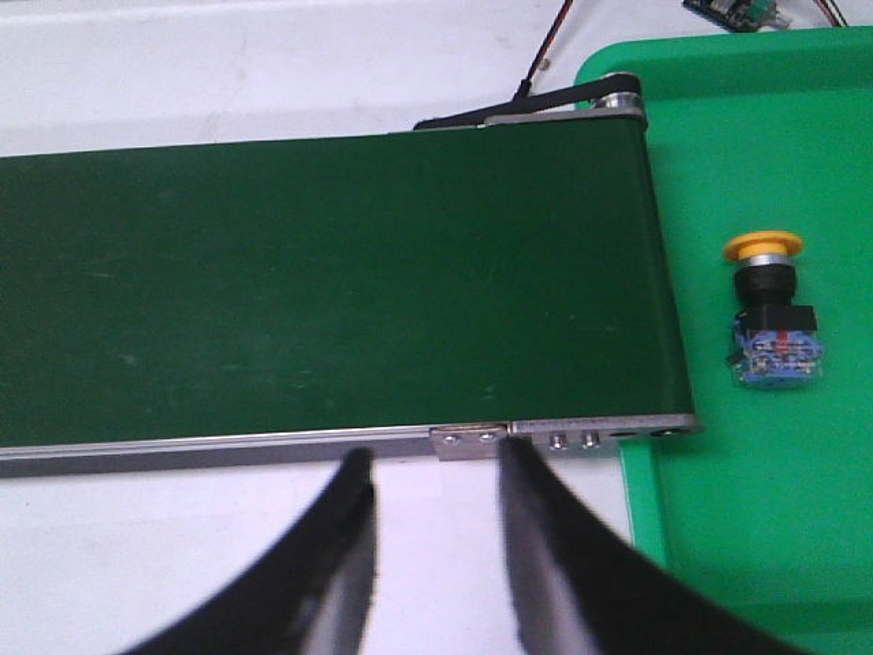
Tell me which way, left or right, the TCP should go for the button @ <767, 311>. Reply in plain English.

In the photo, the button @ <767, 311> is found to the right of the gripper.

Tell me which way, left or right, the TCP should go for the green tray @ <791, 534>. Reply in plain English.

In the photo, the green tray @ <791, 534> is found to the right of the gripper.

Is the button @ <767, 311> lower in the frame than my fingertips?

No.

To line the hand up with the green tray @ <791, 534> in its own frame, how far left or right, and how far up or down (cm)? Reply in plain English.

The alignment correction needed for the green tray @ <791, 534> in the end effector's frame is 16.4 cm to the right and 13.8 cm down.

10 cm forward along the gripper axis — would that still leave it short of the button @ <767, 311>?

Yes.

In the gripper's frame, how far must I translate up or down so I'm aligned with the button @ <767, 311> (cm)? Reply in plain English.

In the gripper's own frame, the vertical correction needed to align with the button @ <767, 311> is 4.4 cm down.

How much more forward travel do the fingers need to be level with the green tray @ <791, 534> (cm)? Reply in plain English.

The fingertips would draw even with the green tray @ <791, 534> after a forward move of 16.4 cm.

